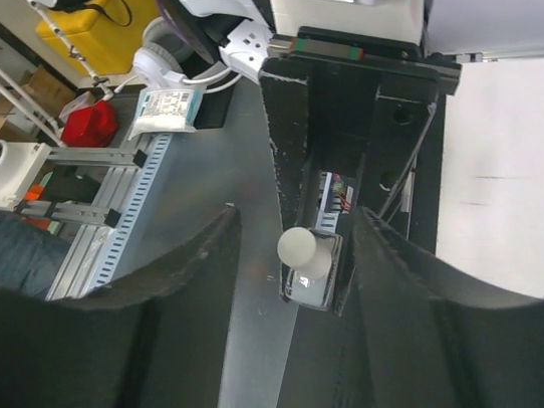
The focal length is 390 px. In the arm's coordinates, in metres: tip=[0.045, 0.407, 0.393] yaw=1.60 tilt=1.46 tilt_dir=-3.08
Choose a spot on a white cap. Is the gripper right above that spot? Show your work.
White cap: at (300, 251)
Spot straight below the gripper: (306, 231)
Error right in the image ≈ -0.002 m
Error up in the image ≈ -0.008 m
Image right, in the arm's axes = (cos(yaw), sin(yaw)) = (cos(1.60), sin(1.60)) = (-0.029, 1.000)
Image up, in the arm's axes = (-sin(yaw), cos(yaw)) = (-1.000, -0.029)
Move = error right × image right + error up × image up = -0.002 × (-0.029, 1.000) + (-0.008) × (-1.000, -0.029) = (0.008, -0.002) m
New position = tip + move = (0.045, 0.407) + (0.008, -0.002) = (0.053, 0.405) m
Length of the move = √(0.008² + (-0.002)²) = 0.008 m
Lined up (within 0.02 m)? 0.008 < 0.02, so yes
